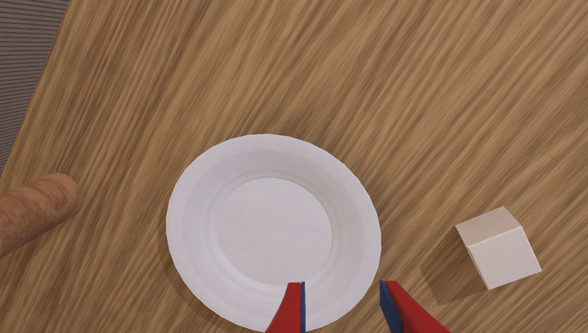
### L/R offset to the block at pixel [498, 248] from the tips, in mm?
96 mm right.

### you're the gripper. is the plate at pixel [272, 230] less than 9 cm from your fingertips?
Nope.

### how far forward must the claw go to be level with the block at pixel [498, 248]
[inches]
4 in.

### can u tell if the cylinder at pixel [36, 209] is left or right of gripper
Left.

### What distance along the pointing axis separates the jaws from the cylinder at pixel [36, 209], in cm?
12 cm.

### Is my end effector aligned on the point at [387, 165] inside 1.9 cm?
Nope.

